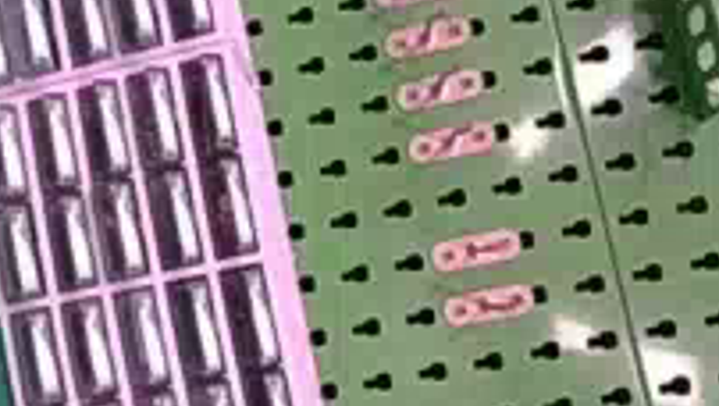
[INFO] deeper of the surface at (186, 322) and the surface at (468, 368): the surface at (468, 368)
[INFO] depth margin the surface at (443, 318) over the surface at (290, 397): 158 mm
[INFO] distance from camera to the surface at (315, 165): 722 mm
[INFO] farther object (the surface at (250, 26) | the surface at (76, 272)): the surface at (250, 26)
